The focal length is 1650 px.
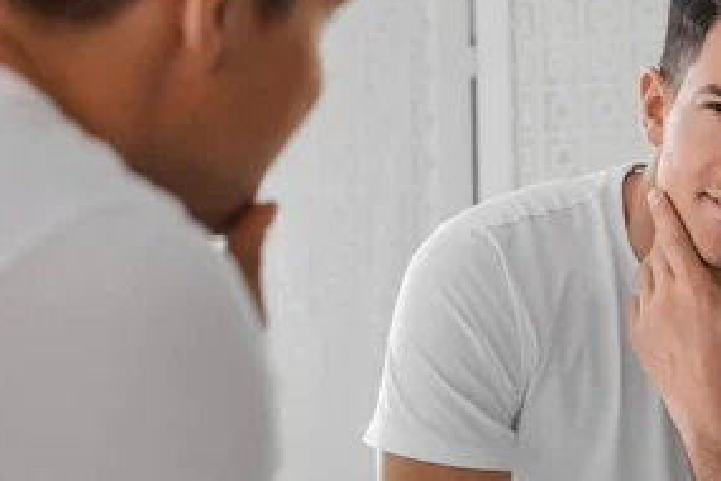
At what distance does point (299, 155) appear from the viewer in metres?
1.36

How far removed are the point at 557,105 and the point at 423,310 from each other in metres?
0.19

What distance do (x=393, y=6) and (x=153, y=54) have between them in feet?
2.37

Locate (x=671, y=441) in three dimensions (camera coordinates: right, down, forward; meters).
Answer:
(0.23, 0.15, 1.23)

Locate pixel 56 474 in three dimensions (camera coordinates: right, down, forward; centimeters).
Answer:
(-10, 7, 52)

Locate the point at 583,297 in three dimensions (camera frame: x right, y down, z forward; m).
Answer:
(0.17, 0.04, 1.26)

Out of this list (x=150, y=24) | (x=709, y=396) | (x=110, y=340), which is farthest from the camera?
(x=709, y=396)

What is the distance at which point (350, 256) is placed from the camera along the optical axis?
4.37 feet

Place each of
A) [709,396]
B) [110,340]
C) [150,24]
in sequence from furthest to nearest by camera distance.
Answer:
1. [709,396]
2. [150,24]
3. [110,340]

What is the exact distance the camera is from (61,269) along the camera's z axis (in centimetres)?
52

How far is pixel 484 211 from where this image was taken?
130 centimetres

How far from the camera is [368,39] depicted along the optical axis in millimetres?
1340

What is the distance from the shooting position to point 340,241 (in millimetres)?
1337

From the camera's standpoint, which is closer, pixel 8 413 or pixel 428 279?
pixel 8 413

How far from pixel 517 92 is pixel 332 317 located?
23 centimetres

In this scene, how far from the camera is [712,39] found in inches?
48.5

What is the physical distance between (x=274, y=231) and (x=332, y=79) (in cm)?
13

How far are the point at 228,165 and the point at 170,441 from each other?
192 millimetres

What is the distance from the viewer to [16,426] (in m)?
0.52

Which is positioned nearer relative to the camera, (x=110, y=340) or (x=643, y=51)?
(x=110, y=340)

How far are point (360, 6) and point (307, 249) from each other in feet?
0.66

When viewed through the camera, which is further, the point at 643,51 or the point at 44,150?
the point at 643,51

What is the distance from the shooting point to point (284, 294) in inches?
53.3
